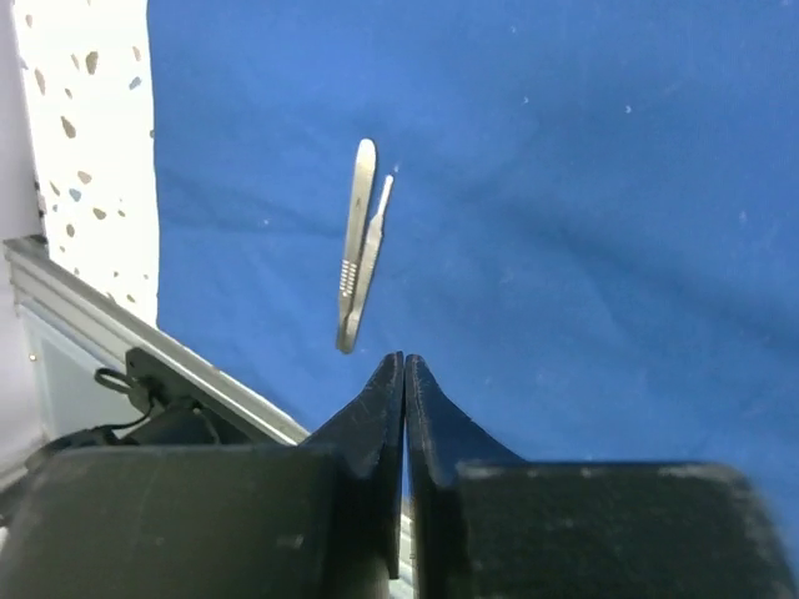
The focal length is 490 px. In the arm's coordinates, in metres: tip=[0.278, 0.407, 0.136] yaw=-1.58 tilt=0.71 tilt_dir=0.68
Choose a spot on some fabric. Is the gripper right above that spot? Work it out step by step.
Fabric: at (587, 271)
Going straight down, the gripper lands at: (518, 275)
Offset right in the image ~ 0.032 m
Offset up in the image ~ 0.006 m
Image right, in the arm's axes = (cos(yaw), sin(yaw)) = (cos(-1.58), sin(-1.58)) = (-0.009, -1.000)
Image up, in the arm's axes = (-sin(yaw), cos(yaw)) = (1.000, -0.009)
Move = offset right * image right + offset up * image up = 0.032 * (-0.009, -1.000) + 0.006 * (1.000, -0.009) = (0.006, -0.032) m
Target = tip + move = (0.278, 0.407) + (0.006, -0.032) = (0.284, 0.375) m
Length of the move = sqrt(0.006**2 + (-0.032)**2) = 0.033 m
Lined up (within 0.02 m)? 0.033 >= 0.02, so no
